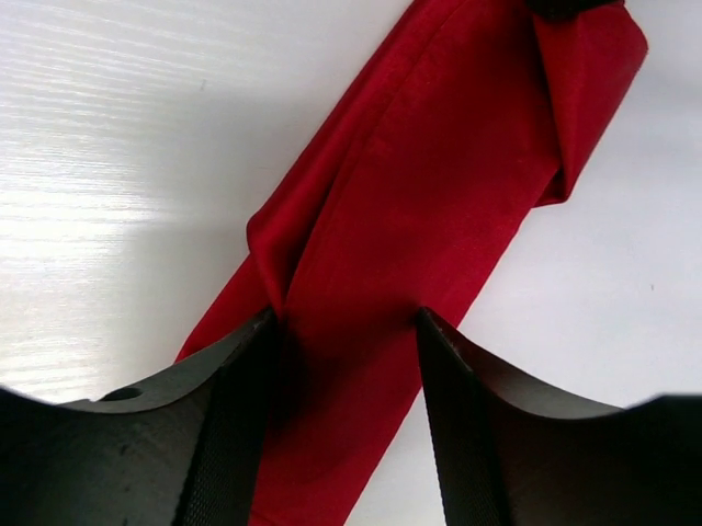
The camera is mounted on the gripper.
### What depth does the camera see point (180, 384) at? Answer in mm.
Roughly 81 millimetres from the viewpoint.

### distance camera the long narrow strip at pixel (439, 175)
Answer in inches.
6.1 inches or so.

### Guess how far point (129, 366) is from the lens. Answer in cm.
It's 14.4 centimetres away.

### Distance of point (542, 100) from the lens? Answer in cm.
It's about 16.4 centimetres away.

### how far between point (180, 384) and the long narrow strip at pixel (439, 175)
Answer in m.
About 0.113 metres apart.

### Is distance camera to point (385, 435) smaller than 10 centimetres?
no

